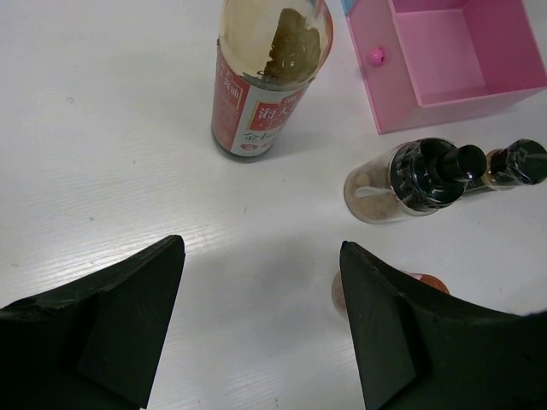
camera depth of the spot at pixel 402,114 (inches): 13
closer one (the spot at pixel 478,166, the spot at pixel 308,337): spot at pixel 478,166
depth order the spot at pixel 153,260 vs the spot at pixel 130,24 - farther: spot at pixel 130,24
